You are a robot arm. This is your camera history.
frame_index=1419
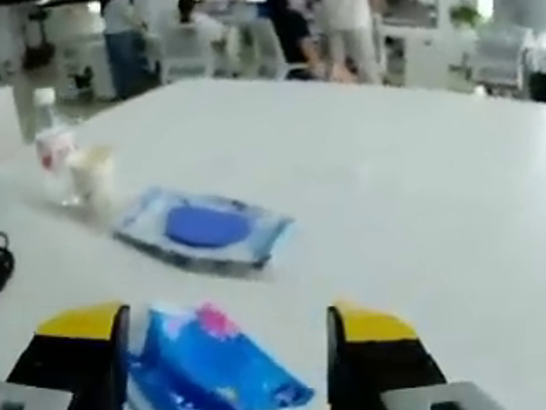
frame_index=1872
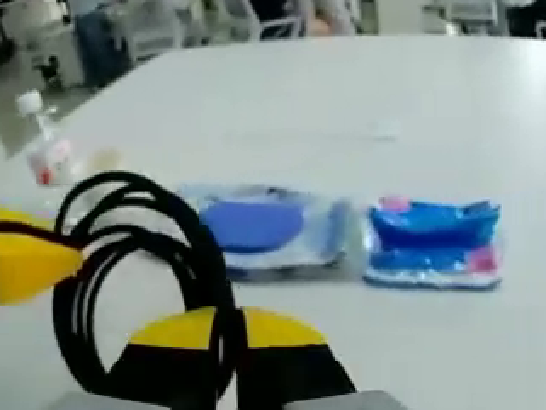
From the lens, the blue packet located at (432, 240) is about 31.1 centimeters away.
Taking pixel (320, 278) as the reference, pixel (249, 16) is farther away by 182.7 centimeters.
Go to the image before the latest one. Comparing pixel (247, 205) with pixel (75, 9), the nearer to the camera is pixel (247, 205).
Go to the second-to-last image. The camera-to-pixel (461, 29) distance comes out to 285.1 centimeters.
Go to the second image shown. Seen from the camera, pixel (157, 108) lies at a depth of 70.5 centimeters.
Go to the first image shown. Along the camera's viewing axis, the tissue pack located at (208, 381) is 22.8 centimeters out.
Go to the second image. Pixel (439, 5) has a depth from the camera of 256.2 centimeters.
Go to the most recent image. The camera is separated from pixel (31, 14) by 404.3 centimeters.
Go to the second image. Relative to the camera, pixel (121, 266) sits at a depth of 35.7 centimeters.
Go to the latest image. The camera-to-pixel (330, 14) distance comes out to 240.5 centimeters.
